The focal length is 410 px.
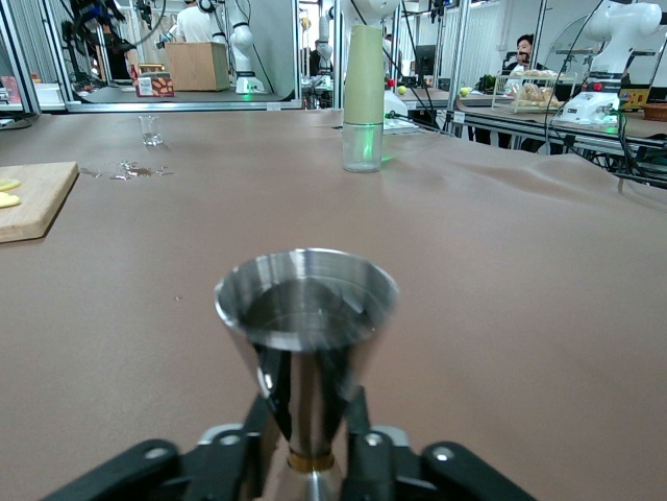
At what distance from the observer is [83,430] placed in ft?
0.66

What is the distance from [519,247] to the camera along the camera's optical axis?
0.42 m

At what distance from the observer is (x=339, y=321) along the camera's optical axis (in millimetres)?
132

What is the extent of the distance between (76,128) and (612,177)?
1362mm

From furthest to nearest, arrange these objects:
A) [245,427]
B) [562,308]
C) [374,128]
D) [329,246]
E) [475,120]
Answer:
[475,120], [374,128], [329,246], [562,308], [245,427]

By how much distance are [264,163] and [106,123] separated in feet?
2.85

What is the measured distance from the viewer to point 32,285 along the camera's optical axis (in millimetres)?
335

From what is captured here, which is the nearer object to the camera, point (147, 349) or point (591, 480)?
point (591, 480)

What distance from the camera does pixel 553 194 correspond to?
60.4 centimetres

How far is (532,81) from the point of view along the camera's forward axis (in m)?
1.87

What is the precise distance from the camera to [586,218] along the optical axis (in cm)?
51.2

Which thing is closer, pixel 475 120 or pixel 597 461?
pixel 597 461

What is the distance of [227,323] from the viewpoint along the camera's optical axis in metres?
0.11

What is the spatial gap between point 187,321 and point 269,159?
58.1 centimetres

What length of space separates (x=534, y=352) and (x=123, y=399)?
25.3cm

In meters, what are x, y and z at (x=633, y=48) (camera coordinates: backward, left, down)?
(-1.410, -1.040, -0.724)

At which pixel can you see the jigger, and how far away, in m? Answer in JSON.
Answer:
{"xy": [307, 313], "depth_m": 0.135}

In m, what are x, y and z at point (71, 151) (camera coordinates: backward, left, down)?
(-0.870, 0.578, -0.224)
